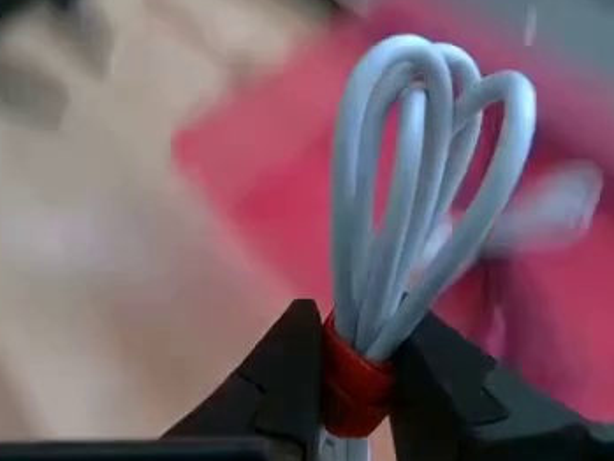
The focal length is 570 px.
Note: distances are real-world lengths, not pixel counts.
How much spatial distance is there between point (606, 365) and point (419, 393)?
0.258 metres

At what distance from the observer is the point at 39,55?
46.1cm

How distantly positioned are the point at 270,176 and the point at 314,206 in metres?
0.038

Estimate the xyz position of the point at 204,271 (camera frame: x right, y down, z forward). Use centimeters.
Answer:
(-6.0, 2.4, 33.7)

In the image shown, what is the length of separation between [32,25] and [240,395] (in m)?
0.514

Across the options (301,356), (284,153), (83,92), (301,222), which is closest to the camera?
(301,356)

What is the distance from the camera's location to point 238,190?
1.199 ft

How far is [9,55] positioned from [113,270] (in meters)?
0.246

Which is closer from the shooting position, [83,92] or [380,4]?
[380,4]

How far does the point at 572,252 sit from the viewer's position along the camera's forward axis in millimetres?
321

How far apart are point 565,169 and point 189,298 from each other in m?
0.233

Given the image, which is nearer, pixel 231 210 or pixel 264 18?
pixel 231 210

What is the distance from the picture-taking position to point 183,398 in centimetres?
29.9

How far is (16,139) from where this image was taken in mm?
413

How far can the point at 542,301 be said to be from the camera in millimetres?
306

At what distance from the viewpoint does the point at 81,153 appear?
0.398m

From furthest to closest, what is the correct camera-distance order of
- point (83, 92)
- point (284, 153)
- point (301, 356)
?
1. point (83, 92)
2. point (284, 153)
3. point (301, 356)

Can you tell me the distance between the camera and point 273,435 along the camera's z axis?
0.196 feet

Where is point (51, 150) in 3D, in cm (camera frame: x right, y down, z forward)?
(-18.3, -5.7, 40.3)

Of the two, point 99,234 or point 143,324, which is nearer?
point 143,324

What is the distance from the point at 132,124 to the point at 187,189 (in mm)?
78

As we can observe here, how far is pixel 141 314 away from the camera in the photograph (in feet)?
1.071

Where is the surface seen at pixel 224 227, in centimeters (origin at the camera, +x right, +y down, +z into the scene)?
(-5.1, -0.2, 35.2)
